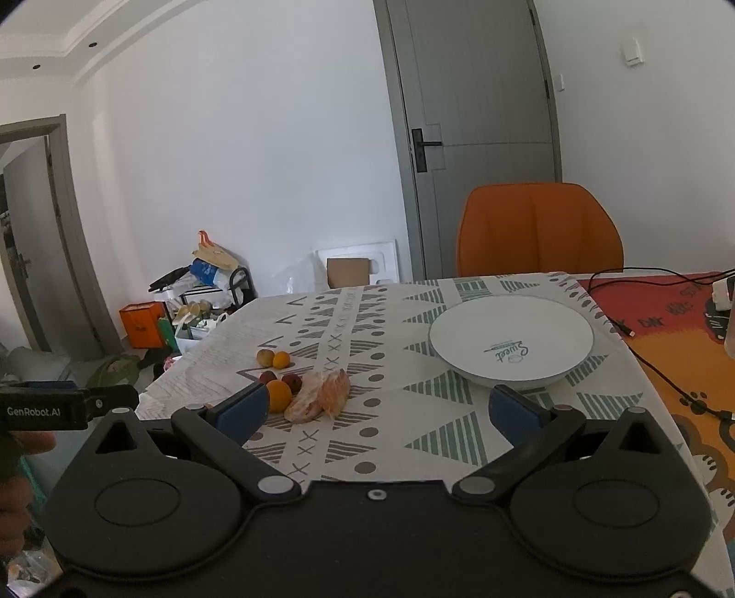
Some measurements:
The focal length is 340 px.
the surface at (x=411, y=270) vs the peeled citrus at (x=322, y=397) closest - The peeled citrus at (x=322, y=397).
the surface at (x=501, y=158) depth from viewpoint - 1.62 metres.
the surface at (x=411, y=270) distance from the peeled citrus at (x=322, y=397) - 1.63 metres.
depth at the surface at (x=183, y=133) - 1.76 metres.
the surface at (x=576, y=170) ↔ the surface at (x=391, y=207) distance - 1.01 metres.
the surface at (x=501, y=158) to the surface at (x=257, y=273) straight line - 1.60 metres.
